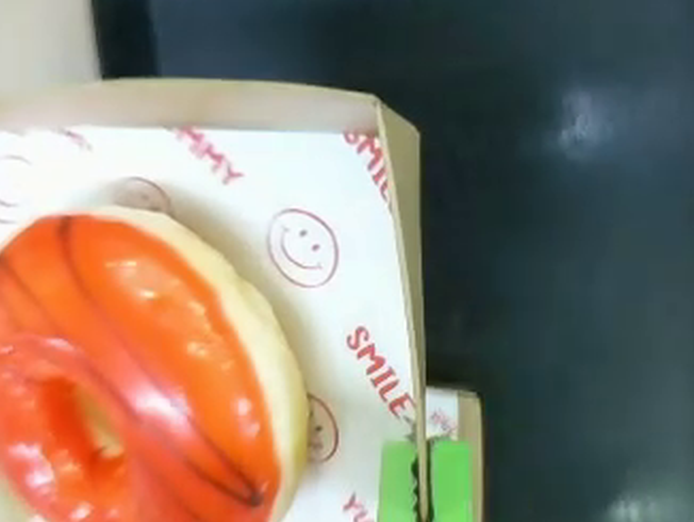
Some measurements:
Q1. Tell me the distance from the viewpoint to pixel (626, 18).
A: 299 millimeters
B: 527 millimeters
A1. A: 299 millimeters

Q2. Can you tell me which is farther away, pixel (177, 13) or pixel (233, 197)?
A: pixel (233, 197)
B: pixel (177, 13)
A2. B: pixel (177, 13)

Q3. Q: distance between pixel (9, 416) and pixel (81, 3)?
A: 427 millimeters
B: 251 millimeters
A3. B: 251 millimeters

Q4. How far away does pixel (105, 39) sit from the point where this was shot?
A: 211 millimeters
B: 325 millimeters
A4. B: 325 millimeters

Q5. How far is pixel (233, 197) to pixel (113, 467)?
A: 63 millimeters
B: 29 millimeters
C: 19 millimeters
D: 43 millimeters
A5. A: 63 millimeters

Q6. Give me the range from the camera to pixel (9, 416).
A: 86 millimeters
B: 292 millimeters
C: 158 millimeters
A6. C: 158 millimeters

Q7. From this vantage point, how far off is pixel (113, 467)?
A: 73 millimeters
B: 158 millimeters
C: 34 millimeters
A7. B: 158 millimeters

